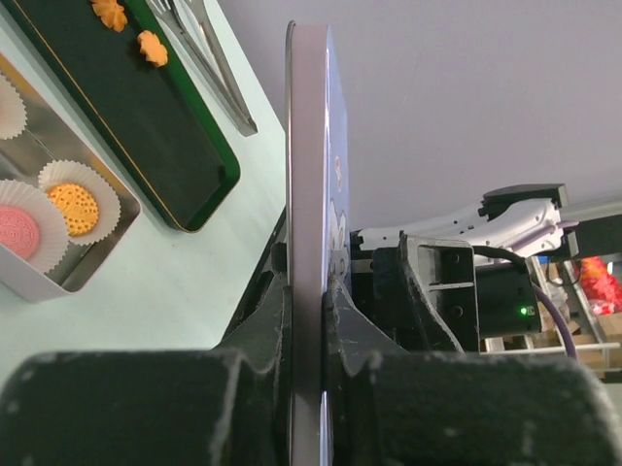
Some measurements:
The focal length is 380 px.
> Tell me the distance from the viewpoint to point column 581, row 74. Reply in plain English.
The depth is 68.8 centimeters.
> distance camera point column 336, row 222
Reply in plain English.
Depth: 15.6 centimeters.
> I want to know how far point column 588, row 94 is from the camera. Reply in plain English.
Somewhere near 70.7 centimeters.
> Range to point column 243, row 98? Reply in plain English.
Roughly 64.0 centimeters.
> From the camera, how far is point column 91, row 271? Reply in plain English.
Maybe 32.1 centimeters.
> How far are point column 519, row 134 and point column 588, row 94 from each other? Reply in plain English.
Estimated: 12.9 centimeters.
